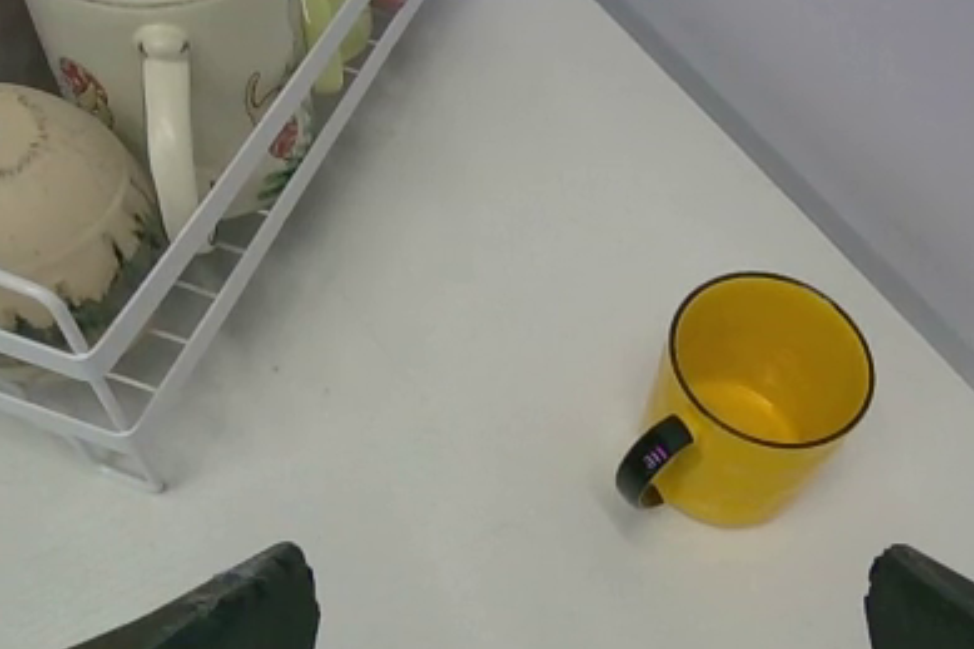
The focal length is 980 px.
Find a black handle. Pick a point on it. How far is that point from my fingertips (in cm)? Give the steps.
Where the fingertips would meet: at (592, 566), depth: about 14.9 cm
Black handle: at (667, 437), depth: about 39.0 cm
Forward = object depth - fingertip depth = 39.0 - 14.9 = 24.1 cm
Right of the fingertips: about 2.7 cm
Down from the fingertips: about -2.3 cm
Distance = sqrt(forward^2 + right^2 + down^2) = sqrt(24.1^2 + 2.7^2 + (-2.3)^2) = 24.4 cm
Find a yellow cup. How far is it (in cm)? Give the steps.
Pixel: (767, 374)
Edges: (711, 522), (800, 283)
Size in the image = sqrt((800 - 711)^2 + (522 - 283)^2) = 255 px
Physical size: about 11.4 cm
Depth = focal length * physical size / size in the image = 980 * 11.4 / 255 = 43.8 cm
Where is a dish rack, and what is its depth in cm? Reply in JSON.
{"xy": [101, 394], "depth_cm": 36.3}
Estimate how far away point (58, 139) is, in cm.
34.3
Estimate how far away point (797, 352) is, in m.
0.45
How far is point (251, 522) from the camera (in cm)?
42.4
